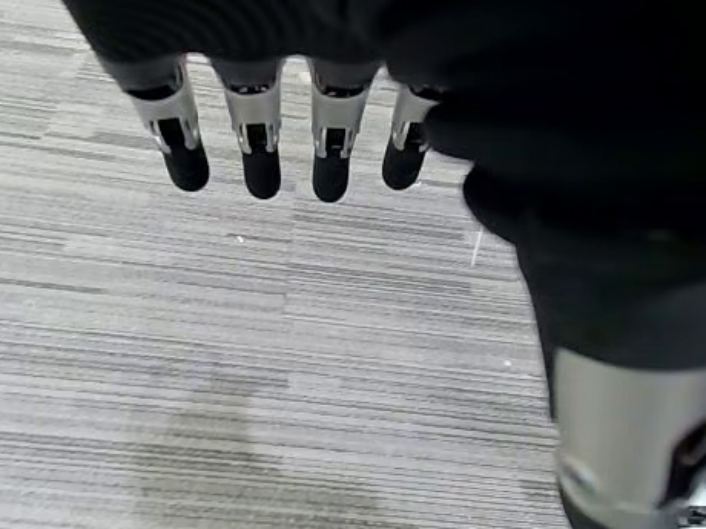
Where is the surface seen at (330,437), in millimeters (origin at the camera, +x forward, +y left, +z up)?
(625, 30, -231)

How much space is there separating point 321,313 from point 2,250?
48.6cm

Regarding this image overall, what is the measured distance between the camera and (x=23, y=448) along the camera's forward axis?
0.549m

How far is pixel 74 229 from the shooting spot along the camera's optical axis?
74.7 cm

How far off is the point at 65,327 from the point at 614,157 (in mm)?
742

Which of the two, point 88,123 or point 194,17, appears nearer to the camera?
point 194,17

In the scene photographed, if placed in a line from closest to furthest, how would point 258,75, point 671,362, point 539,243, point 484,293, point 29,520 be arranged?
point 539,243, point 671,362, point 258,75, point 29,520, point 484,293

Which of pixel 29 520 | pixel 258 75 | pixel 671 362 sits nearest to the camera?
pixel 671 362

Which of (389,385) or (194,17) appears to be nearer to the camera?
(194,17)

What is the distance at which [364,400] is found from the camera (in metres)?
0.665

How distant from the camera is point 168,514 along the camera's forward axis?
1.762ft

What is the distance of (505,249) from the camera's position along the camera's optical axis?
889 millimetres

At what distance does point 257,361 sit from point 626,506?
2.051ft

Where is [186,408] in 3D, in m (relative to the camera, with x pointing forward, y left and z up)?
(0.613, 0.220, -0.190)

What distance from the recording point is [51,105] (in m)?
0.908

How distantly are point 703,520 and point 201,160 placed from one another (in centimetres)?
59.7

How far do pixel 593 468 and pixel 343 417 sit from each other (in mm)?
593

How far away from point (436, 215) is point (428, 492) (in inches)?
19.44

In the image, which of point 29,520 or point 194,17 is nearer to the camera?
point 194,17

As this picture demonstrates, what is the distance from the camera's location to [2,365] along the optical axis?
601mm

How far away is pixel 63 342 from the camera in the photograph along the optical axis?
63.3cm

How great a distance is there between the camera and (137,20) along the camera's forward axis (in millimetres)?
74

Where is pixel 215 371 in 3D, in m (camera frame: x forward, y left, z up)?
(0.649, 0.191, -0.149)
